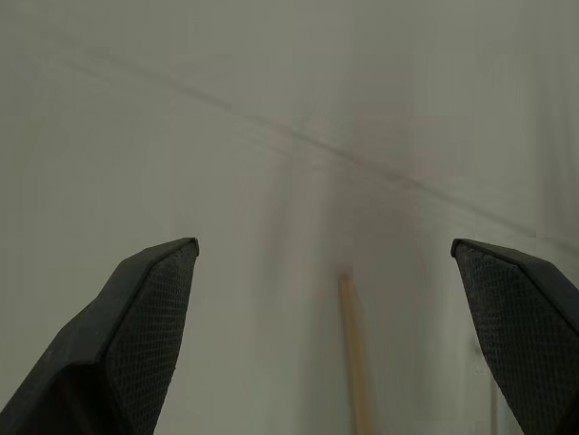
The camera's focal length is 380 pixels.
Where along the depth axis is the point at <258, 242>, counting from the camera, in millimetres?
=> Around 224 millimetres.
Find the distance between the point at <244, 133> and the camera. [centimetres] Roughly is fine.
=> It's 25 centimetres away.
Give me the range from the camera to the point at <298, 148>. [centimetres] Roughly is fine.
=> The camera is 26 centimetres from the point at <298, 148>.
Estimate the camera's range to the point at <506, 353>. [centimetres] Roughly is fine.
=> About 8 centimetres from the camera.
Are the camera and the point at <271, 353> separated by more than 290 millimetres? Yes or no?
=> No.
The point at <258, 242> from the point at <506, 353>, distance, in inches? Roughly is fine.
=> Estimated: 6 inches.
